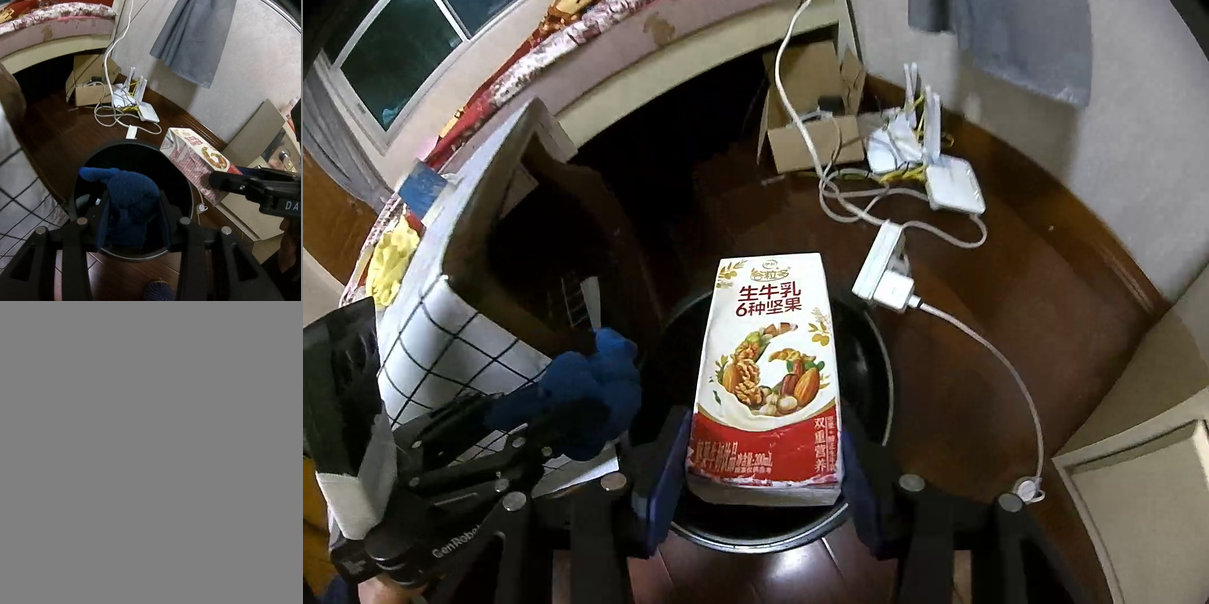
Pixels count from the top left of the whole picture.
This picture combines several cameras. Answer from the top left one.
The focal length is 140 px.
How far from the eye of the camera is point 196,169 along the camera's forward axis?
15.2 centimetres

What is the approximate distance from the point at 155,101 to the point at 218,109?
0.377 m

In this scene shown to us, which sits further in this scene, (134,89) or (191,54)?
(134,89)

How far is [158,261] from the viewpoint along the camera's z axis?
0.361 metres

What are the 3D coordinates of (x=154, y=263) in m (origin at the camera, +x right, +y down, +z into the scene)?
(0.025, 0.361, 0.353)

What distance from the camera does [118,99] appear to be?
73.6 centimetres

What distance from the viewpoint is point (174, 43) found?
46.4cm

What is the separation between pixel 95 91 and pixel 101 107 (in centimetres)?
9.3

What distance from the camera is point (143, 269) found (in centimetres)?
33.1

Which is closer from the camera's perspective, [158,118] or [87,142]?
[87,142]

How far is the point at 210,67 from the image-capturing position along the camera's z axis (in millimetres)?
441

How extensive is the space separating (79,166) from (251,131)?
2.204 ft

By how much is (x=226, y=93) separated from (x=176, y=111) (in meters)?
0.319

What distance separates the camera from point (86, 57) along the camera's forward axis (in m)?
0.663

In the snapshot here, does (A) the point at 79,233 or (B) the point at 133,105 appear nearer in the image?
(A) the point at 79,233

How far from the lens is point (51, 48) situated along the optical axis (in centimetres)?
40.1

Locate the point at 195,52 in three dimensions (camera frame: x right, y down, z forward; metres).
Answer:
(0.182, -0.369, 0.421)
